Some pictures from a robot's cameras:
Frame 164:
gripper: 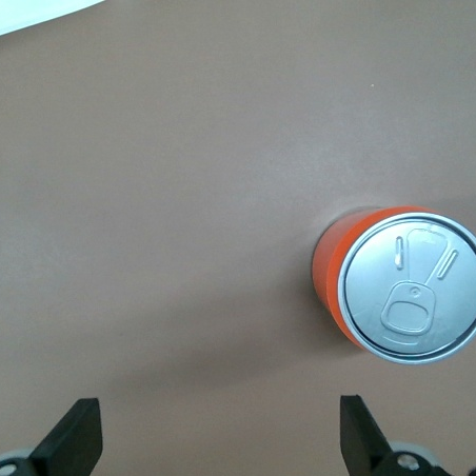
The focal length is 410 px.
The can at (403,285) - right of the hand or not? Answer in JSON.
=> {"answer": true}
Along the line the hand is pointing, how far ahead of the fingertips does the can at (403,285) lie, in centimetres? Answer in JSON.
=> {"answer_cm": 27.2}
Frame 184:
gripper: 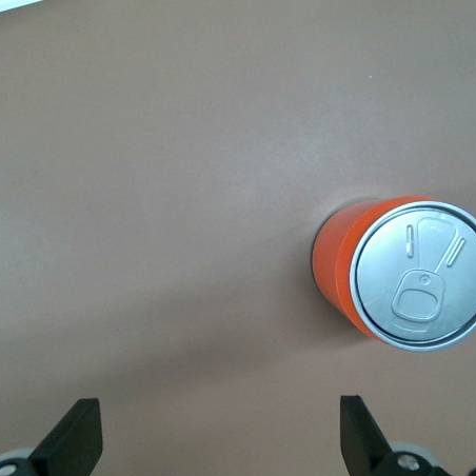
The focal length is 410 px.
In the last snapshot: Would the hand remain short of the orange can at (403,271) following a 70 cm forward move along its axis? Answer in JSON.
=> {"answer": false}
